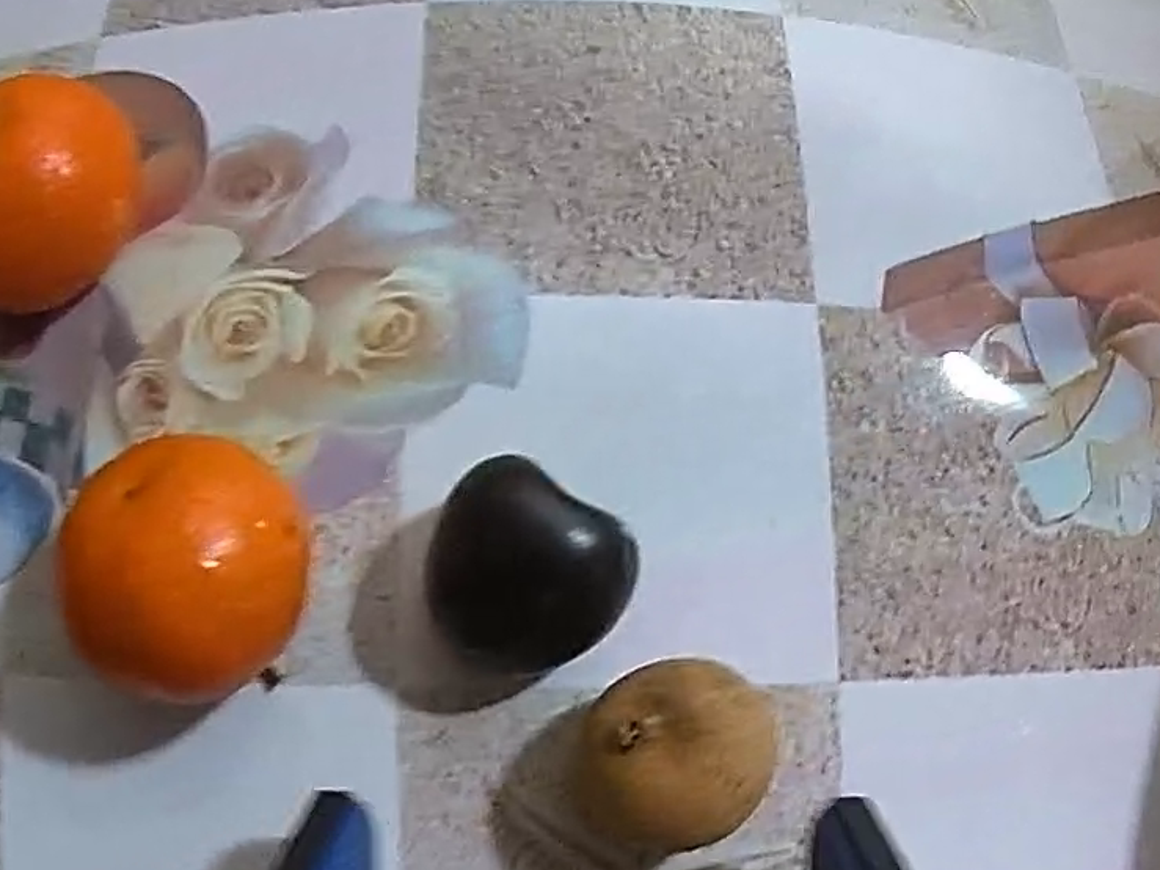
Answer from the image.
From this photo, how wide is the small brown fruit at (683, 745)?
Approximately 25 mm
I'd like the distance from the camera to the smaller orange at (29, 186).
Approximately 118 mm
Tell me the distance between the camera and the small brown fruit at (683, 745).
Approximately 117 mm
